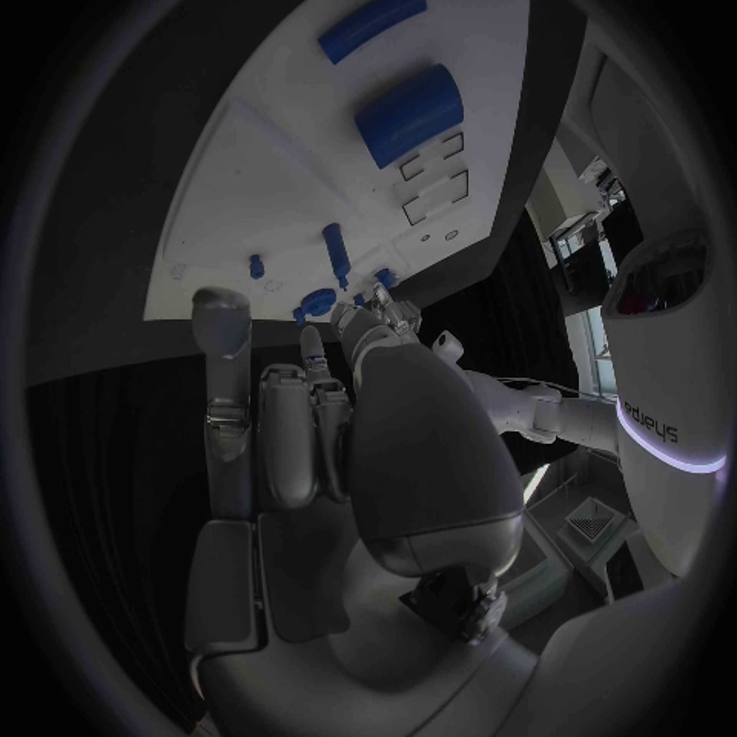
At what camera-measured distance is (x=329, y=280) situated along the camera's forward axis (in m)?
0.29

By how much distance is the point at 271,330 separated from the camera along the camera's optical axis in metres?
0.38

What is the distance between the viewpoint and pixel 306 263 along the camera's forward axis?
207 millimetres

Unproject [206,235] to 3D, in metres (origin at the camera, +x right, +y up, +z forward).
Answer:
(-0.112, 0.075, 0.111)

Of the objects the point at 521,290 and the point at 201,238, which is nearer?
the point at 201,238

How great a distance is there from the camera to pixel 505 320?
1227 mm

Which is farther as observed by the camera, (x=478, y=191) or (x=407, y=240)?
(x=407, y=240)

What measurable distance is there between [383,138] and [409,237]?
167mm

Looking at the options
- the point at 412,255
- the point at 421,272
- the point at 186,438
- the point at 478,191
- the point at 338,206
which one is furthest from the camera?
the point at 186,438

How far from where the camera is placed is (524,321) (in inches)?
45.68

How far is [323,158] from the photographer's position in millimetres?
114

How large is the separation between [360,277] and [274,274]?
6.23 inches

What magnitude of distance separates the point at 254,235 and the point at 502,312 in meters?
1.54

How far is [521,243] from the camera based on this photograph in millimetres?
1091

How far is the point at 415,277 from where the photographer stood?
0.42m

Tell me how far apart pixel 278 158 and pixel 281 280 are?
157 mm

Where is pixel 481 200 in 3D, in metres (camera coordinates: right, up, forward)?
(0.150, 0.170, 0.204)

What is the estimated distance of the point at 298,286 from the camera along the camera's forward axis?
0.899 ft

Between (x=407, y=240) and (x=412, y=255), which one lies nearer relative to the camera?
(x=407, y=240)

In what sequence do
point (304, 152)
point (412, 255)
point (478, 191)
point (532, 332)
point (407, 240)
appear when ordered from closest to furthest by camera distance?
point (304, 152), point (478, 191), point (407, 240), point (412, 255), point (532, 332)

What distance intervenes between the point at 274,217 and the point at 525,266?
1608 mm

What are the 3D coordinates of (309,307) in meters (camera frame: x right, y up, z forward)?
(-0.088, 0.077, 0.326)

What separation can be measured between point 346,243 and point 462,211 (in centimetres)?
15.5
